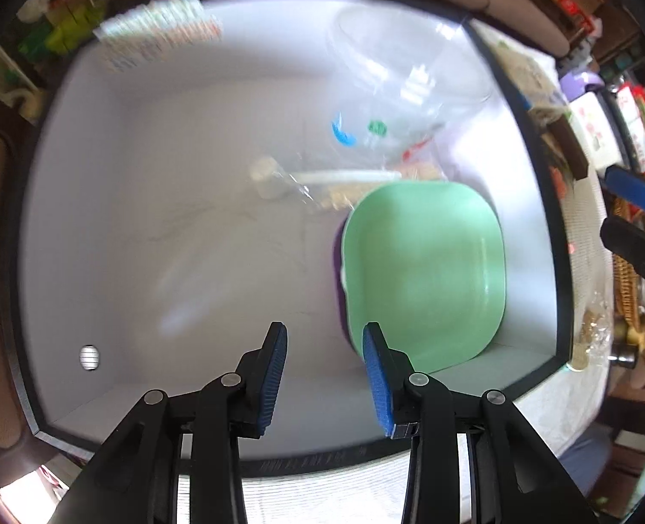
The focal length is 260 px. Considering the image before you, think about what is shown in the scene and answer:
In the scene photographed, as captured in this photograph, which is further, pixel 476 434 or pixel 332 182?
pixel 332 182

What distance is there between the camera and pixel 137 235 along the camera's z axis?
0.228m

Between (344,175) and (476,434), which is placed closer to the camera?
(476,434)

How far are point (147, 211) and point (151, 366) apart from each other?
163mm

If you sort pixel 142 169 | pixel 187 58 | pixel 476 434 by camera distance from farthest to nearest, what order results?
pixel 142 169 → pixel 187 58 → pixel 476 434

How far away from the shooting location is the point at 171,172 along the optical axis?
9.38 inches

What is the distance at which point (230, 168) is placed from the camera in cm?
24.6

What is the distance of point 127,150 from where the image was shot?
22.2 cm

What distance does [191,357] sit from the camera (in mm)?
224

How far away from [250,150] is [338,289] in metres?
0.168

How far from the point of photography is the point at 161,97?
21.6 cm

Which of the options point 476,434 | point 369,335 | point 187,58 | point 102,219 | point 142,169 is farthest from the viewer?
point 142,169

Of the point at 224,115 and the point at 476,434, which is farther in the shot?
the point at 224,115

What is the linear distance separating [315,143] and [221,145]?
3.98 inches

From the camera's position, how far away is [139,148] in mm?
234

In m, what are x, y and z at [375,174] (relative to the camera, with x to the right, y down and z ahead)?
(0.052, -0.086, 0.247)

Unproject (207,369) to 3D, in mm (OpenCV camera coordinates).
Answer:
(-112, 104, 225)

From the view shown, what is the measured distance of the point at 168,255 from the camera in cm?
23.1

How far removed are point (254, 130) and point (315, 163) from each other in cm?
7.9

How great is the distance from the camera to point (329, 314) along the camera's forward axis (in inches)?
9.57

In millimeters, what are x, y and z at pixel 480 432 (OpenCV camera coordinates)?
(46, 50, 54)

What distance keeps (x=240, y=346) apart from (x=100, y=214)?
0.200 m

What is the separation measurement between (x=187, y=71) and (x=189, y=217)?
0.157 m
